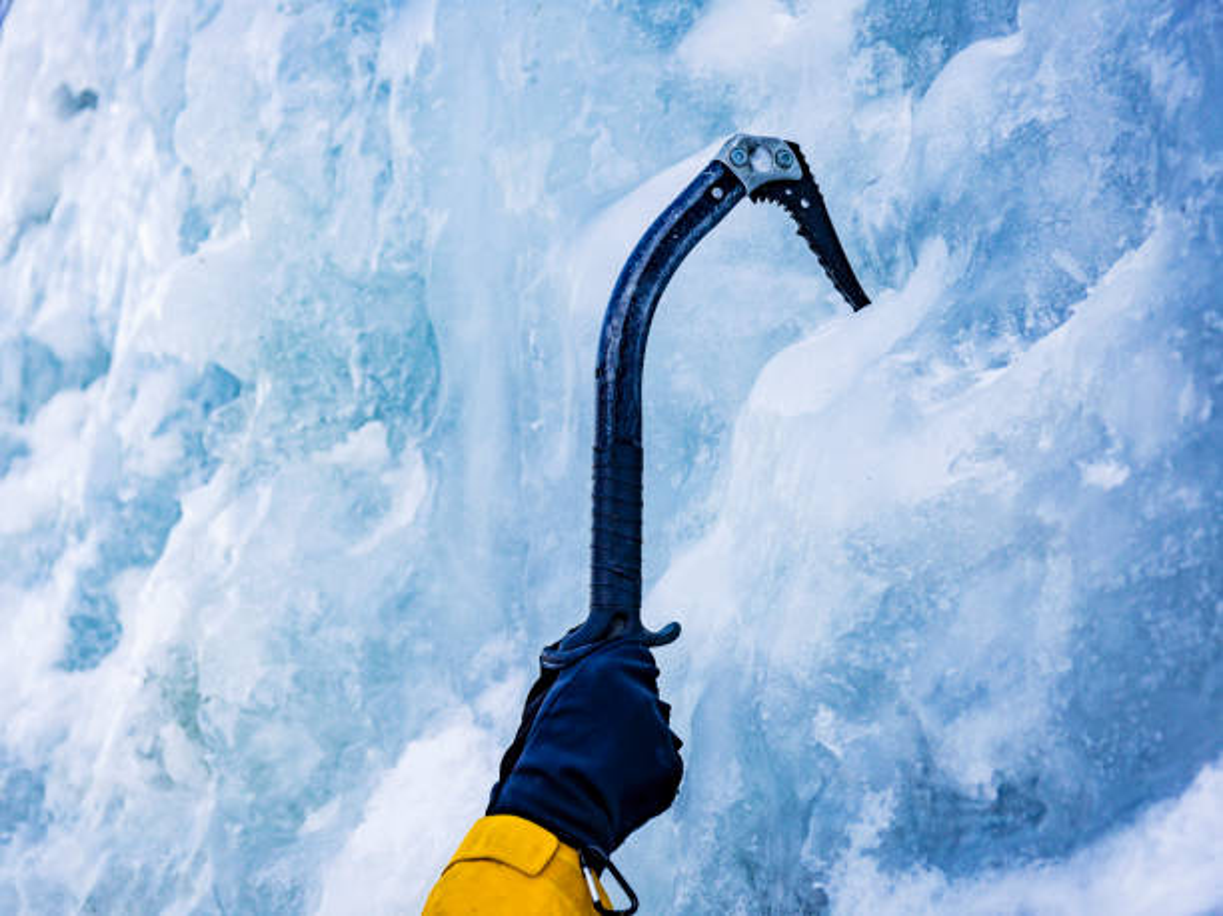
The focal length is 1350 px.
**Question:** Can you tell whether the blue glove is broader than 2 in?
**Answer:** yep

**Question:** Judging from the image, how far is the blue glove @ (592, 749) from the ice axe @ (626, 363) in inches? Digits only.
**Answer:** 10.8

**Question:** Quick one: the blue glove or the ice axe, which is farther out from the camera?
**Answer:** ice axe

